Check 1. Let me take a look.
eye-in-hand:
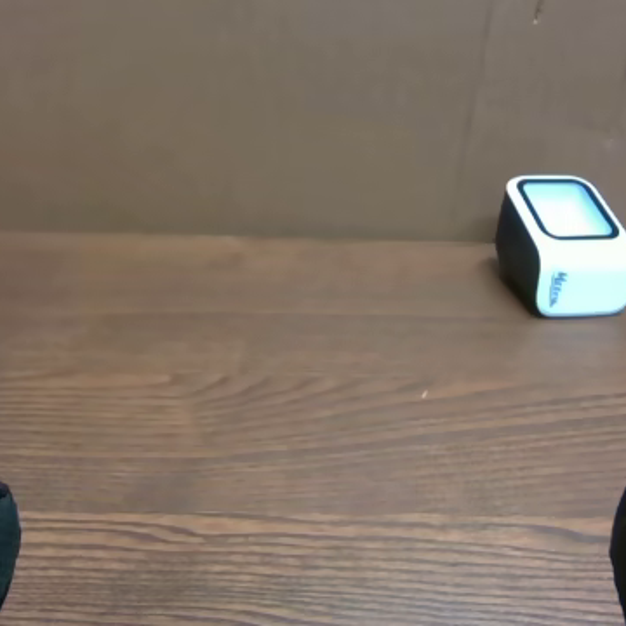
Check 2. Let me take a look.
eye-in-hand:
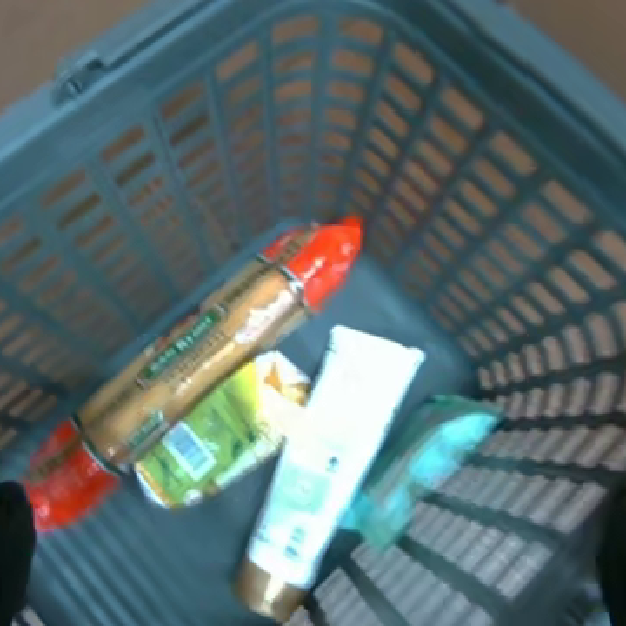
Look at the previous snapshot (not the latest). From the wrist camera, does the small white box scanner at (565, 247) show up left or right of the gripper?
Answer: right
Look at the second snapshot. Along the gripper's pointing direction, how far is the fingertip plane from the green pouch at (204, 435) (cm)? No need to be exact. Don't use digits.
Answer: twenty-four centimetres
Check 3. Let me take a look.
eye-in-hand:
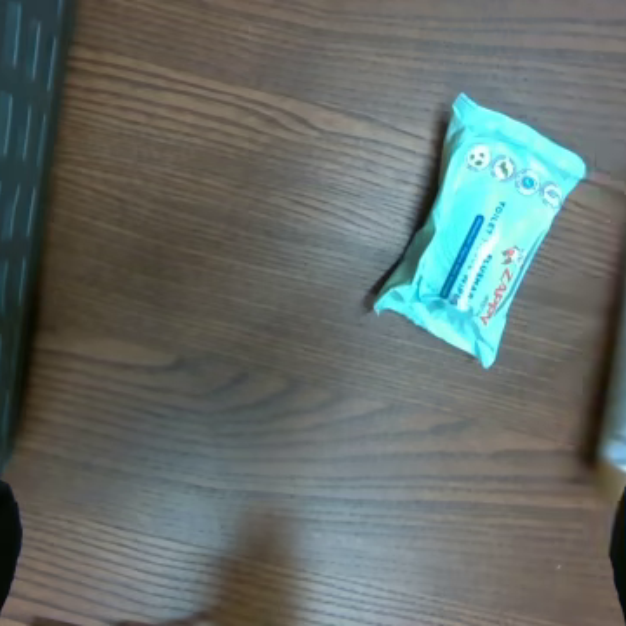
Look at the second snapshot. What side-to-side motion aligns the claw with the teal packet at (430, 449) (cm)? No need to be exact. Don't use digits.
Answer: right eight centimetres
